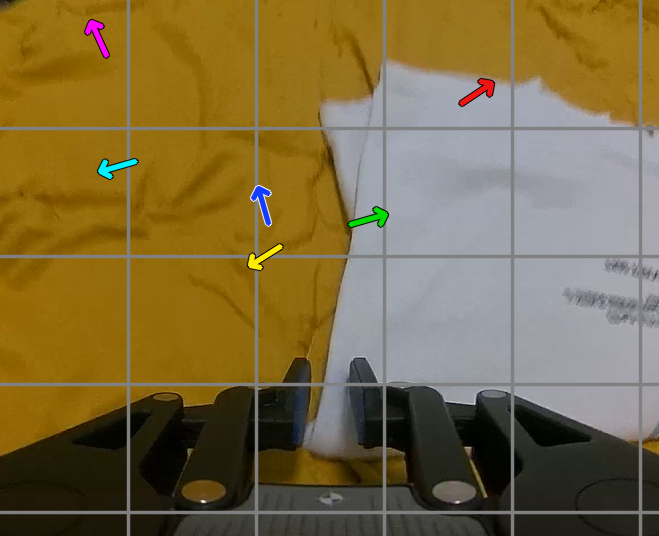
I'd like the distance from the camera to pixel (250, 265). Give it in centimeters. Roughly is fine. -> 21
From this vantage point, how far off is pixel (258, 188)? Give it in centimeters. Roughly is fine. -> 24
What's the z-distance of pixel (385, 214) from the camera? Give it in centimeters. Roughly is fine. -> 23
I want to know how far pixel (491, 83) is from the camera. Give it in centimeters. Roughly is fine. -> 32
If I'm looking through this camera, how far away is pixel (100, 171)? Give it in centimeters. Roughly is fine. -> 23
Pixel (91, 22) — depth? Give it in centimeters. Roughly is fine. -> 36
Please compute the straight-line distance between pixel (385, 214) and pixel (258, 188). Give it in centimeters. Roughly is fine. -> 7
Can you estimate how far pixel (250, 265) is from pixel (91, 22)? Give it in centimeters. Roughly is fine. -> 39
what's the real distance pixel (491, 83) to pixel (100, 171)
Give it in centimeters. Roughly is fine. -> 31
